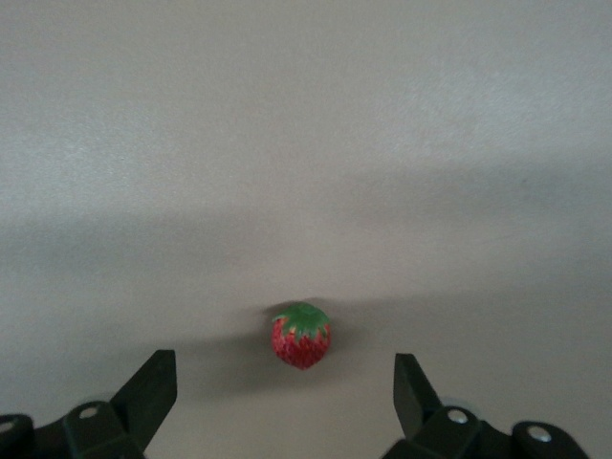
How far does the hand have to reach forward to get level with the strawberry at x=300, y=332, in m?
About 0.024 m.
